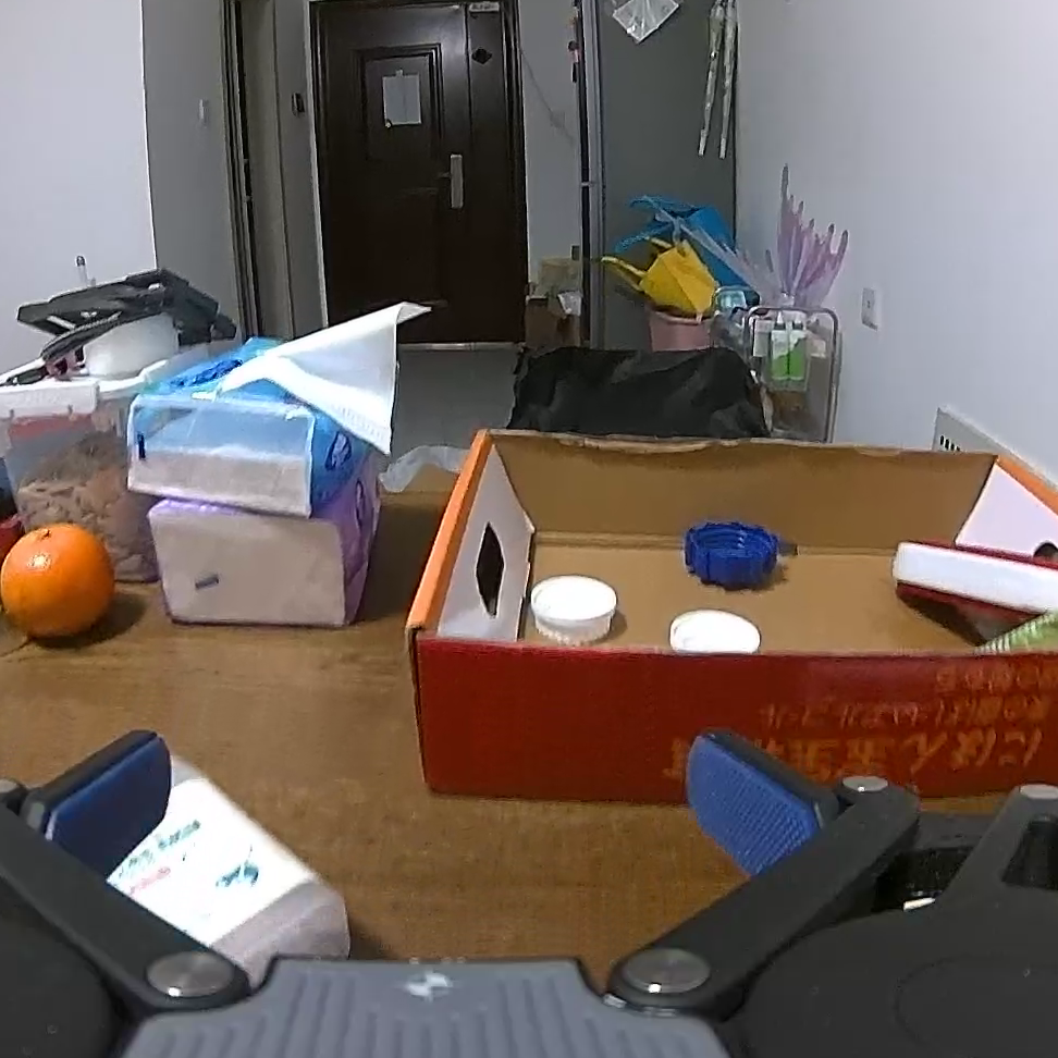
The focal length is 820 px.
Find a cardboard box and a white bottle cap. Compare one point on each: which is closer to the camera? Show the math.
Cardboard box: pixel (856, 683), depth ~ 23.8 cm
White bottle cap: pixel (571, 609), depth ~ 37.8 cm
Compare the depths: 23.8 < 37.8
Closer: cardboard box
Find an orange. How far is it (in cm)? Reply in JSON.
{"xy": [57, 579], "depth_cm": 38.2}
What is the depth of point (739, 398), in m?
1.43
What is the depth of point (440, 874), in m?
0.25
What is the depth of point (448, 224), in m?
4.37
